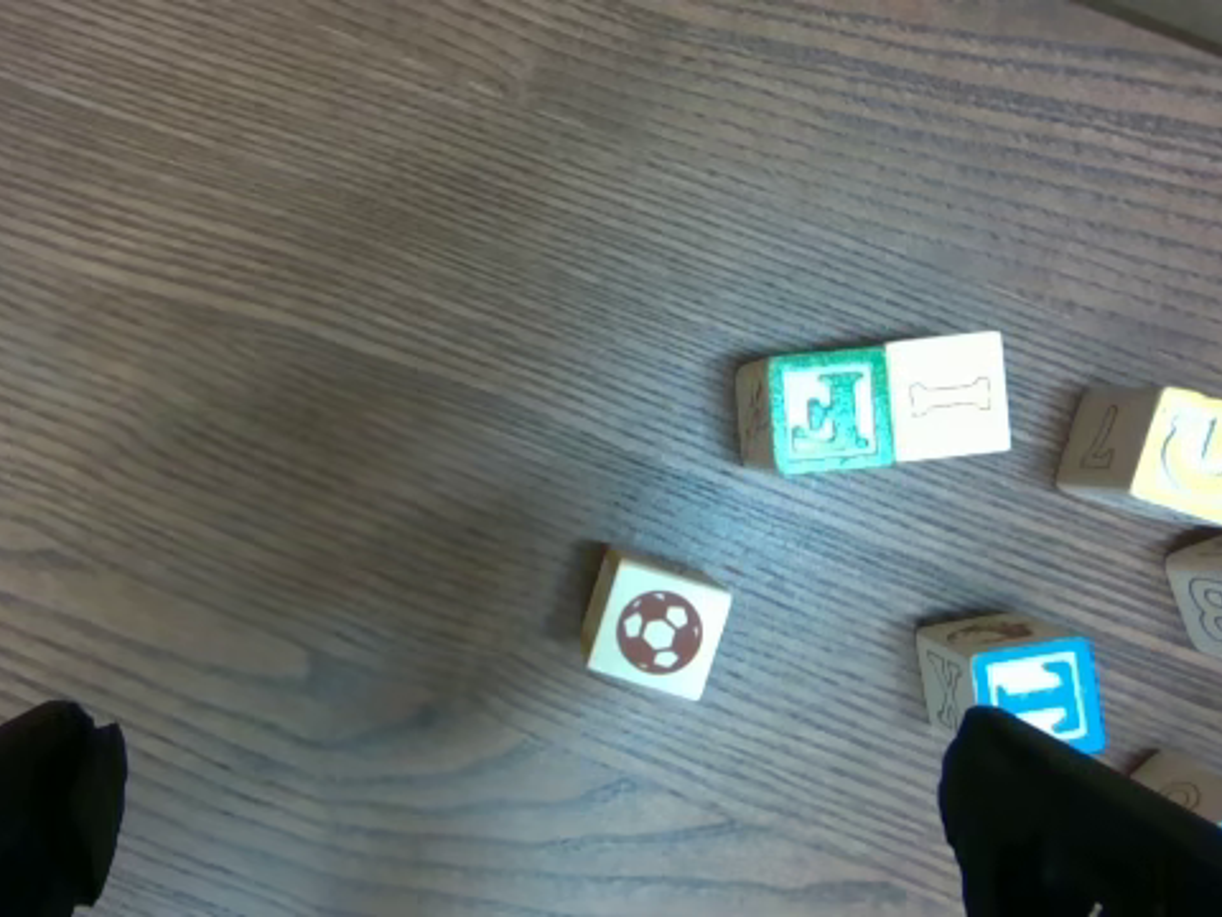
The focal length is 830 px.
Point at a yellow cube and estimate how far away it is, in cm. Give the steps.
Pixel: (1169, 447)
Edges: (1153, 513), (1182, 392)
Size in pixels = sqrt((1182 - 1153)**2 + (513 - 392)**2) = 124 px
Real size ~ 3.2 cm
Depth = focal length * real size / size in pixels = 830 * 3.2 / 124 = 21.4 cm
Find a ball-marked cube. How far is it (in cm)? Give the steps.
Pixel: (655, 622)
Edges: (637, 684), (670, 567)
Size in pixels = sqrt((670 - 637)**2 + (684 - 567)**2) = 122 px
Real size ~ 3.1 cm
Depth = focal length * real size / size in pixels = 830 * 3.1 / 122 = 21.1 cm
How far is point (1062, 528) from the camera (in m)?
0.24
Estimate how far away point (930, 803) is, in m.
0.24
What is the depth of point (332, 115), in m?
0.24
